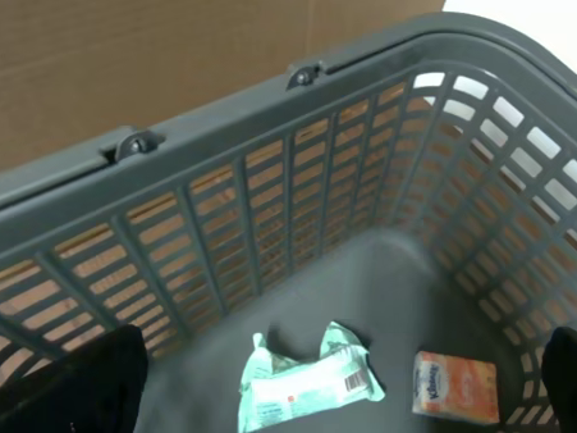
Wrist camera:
Which horizontal side of the grey basket at pixel x=427, y=136 does the robot's hand occupy in the photo?
Options: right | left

left

With fingertips that can travel 600 mm in a straight line, would the gripper fail to reach the orange packet?
Options: No | Yes

No

To be placed on the grey basket at pixel x=427, y=136, does the orange packet have to go down or up in the frame?
Options: up | down

up

